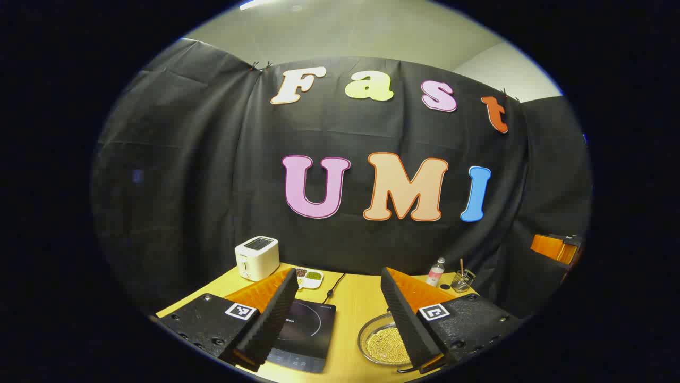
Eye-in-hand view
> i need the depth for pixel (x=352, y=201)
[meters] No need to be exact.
0.68m
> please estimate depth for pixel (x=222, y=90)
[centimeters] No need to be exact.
58cm
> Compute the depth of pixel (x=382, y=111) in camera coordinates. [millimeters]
627mm
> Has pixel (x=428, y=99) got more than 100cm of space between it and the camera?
No
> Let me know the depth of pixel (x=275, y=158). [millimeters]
720mm
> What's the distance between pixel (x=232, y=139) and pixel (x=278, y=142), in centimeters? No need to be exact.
29cm
